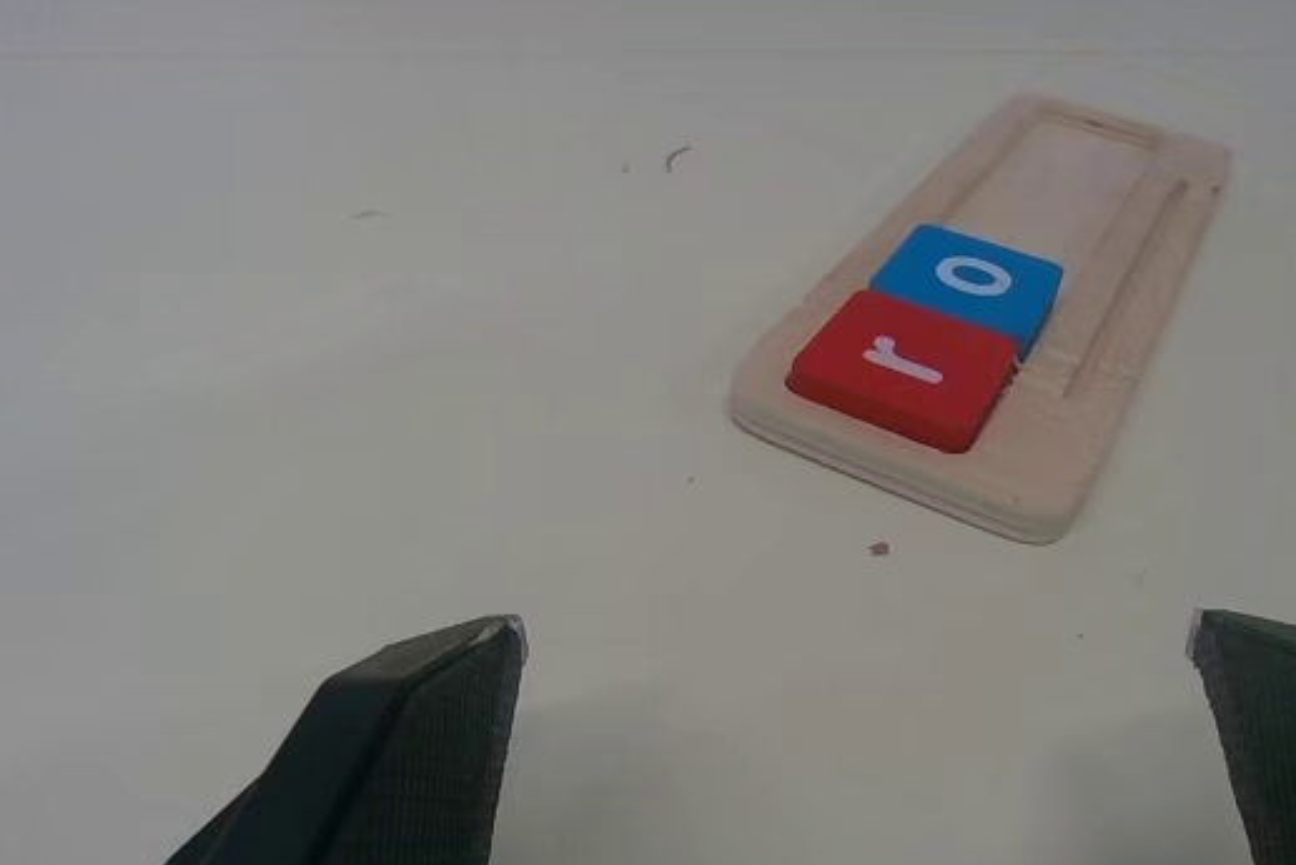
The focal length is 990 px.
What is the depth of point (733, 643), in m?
0.14
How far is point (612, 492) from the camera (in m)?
0.16
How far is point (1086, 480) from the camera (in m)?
0.16
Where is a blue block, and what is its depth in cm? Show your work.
Position in the image: (973, 279)
Opposite edges: (902, 246), (1046, 316)
Size in the image = sqrt((1046 - 902)^2 + (316 - 246)^2) = 160 px
Actual size: about 3.1 cm
Depth = focal length * actual size / size in the image = 990 * 3.1 / 160 = 19.2 cm
